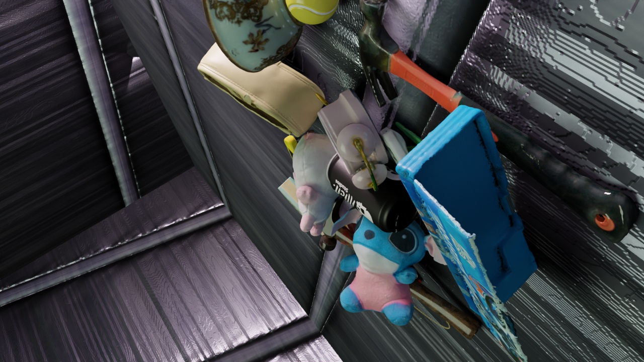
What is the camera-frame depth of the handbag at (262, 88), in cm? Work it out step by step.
Edge pixels: (208, 50), (316, 119)
Actual size parallel to the image plane ≈ 22.5 cm
Apparent size = √((316 − 208)² + (119 − 50)²) = 128 px
Focal length ≈ 460 px
Distance = focal length × actual size / apparent size = 460 × 22.5 / 128 = 80.9 cm
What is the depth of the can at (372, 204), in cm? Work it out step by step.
Edge pixels: (332, 158), (412, 222)
Actual size parallel to the image plane ≈ 15.5 cm
Apparent size = √((412 − 332)² + (222 − 158)²) = 102 px
Distance = focal length × actual size / apparent size = 460 × 15.5 / 102 = 69.9 cm
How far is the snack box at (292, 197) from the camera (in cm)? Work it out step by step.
Edge pixels: (289, 177), (321, 234)
Actual size parallel to the image plane ≈ 15.0 cm
Apparent size = √((321 − 289)² + (234 − 177)²) = 65 px
Distance = focal length × actual size / apparent size = 460 × 15.0 / 65 = 106.2 cm
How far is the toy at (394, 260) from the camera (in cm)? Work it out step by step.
Edge pixels: (354, 208), (354, 312)
Actual size parallel to the image plane ≈ 16.9 cm
Apparent size = 312 − 208 = 104 px
Distance = focal length × actual size / apparent size = 460 × 16.9 / 104 = 74.7 cm
